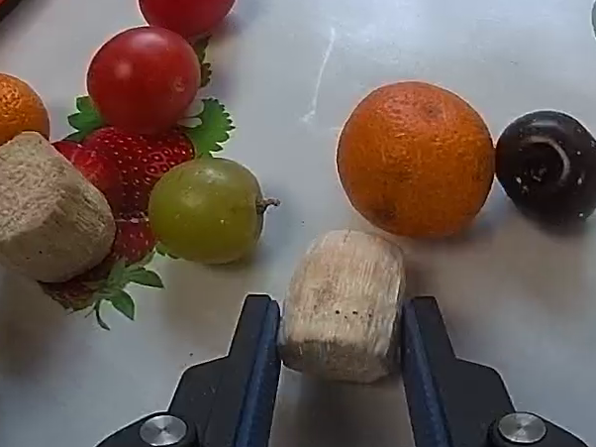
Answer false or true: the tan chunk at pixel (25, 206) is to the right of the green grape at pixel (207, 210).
false
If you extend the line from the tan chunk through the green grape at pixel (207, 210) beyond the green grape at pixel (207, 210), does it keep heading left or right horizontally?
right
